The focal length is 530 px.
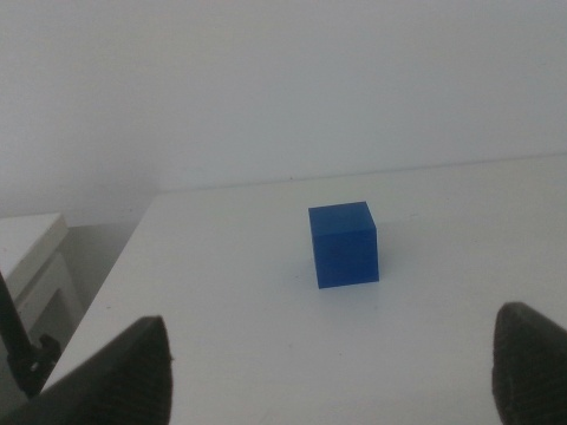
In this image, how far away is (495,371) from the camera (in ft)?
0.378

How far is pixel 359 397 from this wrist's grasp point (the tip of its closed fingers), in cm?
23.5

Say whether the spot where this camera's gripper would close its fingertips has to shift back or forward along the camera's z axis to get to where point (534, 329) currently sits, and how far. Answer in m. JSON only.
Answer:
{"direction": "back", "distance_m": 0.021}

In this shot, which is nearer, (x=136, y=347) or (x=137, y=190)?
(x=136, y=347)

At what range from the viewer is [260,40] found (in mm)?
572

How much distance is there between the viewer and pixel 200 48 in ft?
1.900

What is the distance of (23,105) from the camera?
61.3cm

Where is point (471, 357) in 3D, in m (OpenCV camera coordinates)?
(0.126, 0.097, 0.351)

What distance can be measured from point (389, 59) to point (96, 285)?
0.468 metres

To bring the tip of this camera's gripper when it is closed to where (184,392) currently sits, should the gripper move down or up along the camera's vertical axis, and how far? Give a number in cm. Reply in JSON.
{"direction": "down", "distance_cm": 8.9}

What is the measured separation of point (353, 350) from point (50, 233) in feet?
1.294

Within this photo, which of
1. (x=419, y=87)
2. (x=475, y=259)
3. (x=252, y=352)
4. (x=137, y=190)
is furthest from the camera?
(x=137, y=190)

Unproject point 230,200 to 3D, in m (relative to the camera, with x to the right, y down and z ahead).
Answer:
(-0.060, -0.014, 0.622)

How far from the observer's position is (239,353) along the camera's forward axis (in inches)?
15.26

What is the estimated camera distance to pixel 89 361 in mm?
99

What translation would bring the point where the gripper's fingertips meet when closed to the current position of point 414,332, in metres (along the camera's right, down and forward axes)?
(0.082, 0.055, 0.262)

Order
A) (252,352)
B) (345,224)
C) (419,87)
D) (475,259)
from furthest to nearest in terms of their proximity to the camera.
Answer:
(419,87) > (475,259) > (345,224) > (252,352)

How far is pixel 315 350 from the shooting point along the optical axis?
1.246 ft

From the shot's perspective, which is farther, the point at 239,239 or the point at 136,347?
the point at 239,239

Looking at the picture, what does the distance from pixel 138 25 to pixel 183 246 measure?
23.6 cm

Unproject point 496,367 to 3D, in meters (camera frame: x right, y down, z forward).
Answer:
(0.046, 0.034, 0.114)

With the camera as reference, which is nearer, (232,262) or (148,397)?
(148,397)

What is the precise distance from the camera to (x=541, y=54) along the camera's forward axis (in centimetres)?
57.2

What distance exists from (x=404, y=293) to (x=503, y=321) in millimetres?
321

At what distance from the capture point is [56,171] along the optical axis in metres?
0.649

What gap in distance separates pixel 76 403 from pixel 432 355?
12.27 inches

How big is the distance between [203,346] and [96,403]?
32.3cm
